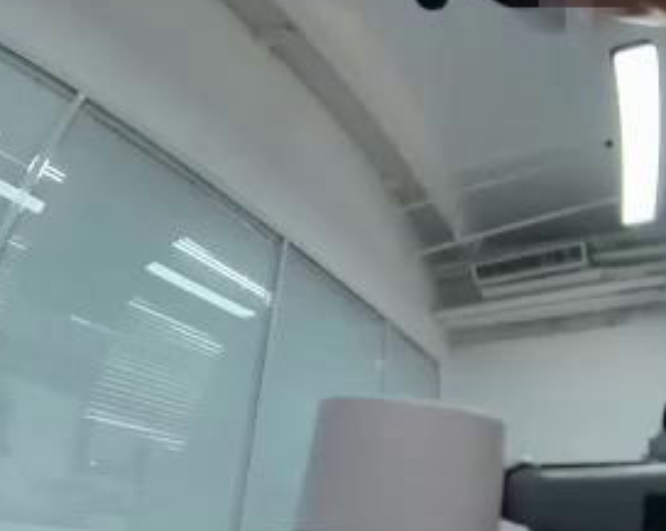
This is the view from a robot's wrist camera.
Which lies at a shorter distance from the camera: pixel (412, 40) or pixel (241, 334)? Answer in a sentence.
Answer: Pixel (241, 334) is closest.
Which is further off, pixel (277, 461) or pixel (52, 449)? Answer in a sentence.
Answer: Pixel (277, 461) is more distant.
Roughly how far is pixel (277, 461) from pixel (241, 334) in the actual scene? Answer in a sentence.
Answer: The distance is about 0.67 m.
